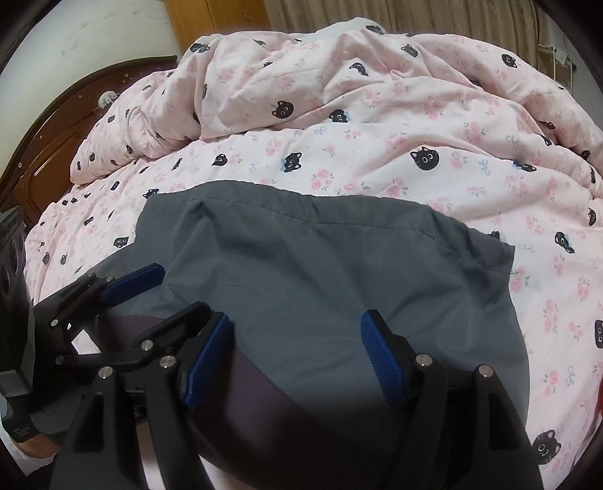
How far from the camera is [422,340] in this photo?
10.1cm

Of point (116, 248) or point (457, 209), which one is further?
point (116, 248)

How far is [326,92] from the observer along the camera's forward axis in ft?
0.869

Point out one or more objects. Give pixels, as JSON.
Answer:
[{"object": "dark wooden headboard", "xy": [56, 143]}]

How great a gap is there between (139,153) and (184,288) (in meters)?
0.597

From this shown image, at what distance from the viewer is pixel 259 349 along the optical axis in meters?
0.115

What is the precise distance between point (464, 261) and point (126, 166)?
78.2cm

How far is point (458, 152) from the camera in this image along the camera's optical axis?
184 millimetres

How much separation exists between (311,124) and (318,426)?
34.0 cm

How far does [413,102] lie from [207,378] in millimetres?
323

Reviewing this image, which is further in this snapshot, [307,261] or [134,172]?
[134,172]

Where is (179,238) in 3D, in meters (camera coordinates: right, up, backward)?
(-0.090, 0.012, -0.166)

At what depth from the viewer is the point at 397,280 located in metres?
0.113

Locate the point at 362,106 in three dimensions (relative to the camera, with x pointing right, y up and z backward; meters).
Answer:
(0.090, 0.195, -0.254)

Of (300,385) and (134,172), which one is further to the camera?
(134,172)

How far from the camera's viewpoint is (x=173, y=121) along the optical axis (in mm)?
378

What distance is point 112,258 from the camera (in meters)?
0.191

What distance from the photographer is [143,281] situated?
0.152m
